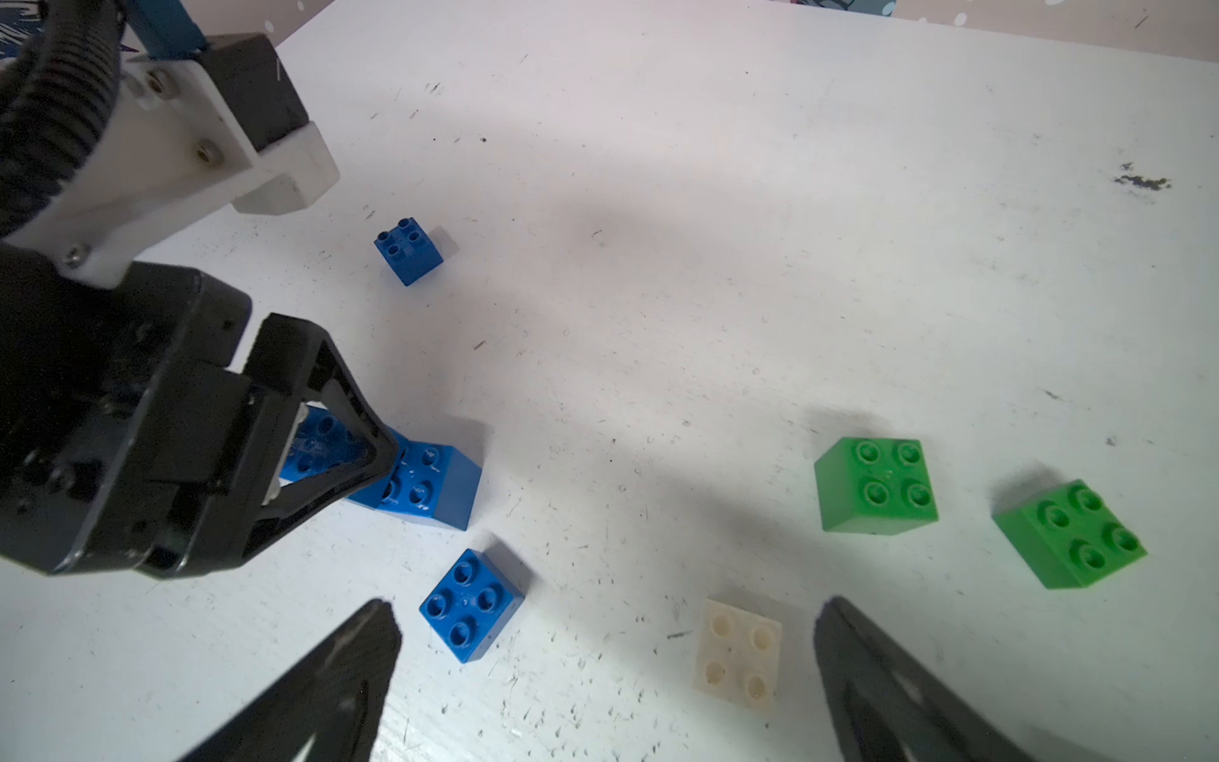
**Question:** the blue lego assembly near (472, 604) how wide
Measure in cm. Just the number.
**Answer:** 3.4

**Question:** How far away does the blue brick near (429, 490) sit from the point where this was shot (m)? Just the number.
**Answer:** 0.196

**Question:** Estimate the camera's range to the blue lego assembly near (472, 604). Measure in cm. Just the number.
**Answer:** 19.1

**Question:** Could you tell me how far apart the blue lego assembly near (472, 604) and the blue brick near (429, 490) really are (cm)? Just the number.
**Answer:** 5.1

